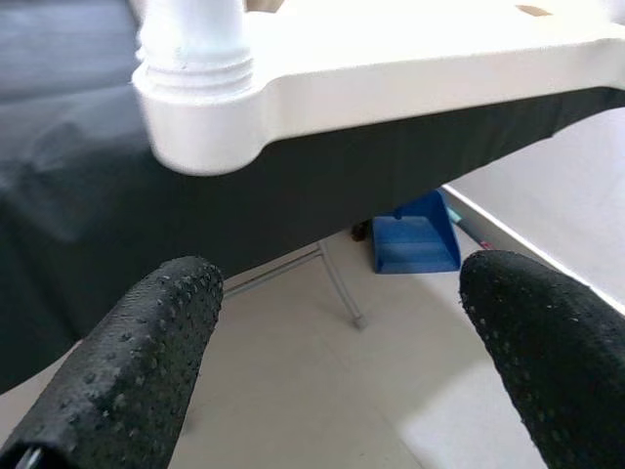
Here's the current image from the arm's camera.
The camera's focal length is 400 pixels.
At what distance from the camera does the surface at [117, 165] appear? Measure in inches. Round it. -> 9
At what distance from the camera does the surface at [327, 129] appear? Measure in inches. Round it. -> 10
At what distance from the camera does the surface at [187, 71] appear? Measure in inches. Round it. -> 7
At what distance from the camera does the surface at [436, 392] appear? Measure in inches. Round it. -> 35
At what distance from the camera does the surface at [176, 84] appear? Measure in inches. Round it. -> 7
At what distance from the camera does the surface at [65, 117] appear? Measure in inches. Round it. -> 10
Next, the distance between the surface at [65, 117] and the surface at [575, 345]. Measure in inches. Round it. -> 11
